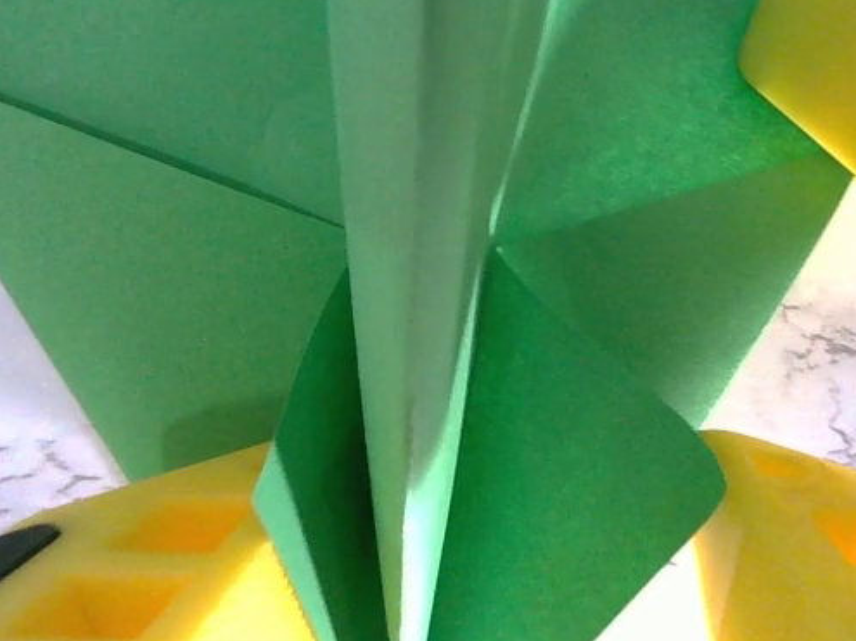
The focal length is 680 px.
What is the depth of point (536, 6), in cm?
8.8
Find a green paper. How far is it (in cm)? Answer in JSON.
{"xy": [168, 289], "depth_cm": 8.1}
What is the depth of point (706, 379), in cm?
10.7
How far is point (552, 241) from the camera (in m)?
0.095
